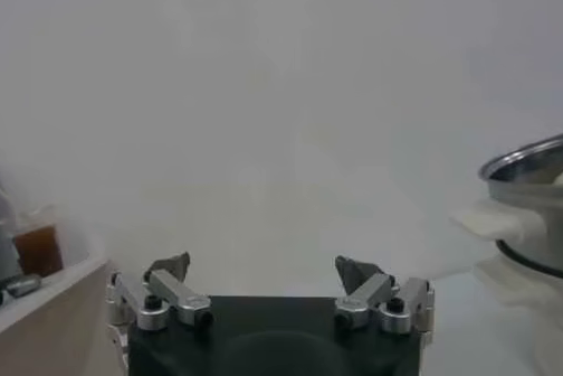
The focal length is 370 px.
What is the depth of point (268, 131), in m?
0.65
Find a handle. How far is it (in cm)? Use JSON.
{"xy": [495, 221], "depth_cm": 29.6}
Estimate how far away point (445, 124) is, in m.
0.61
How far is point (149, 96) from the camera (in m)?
0.67
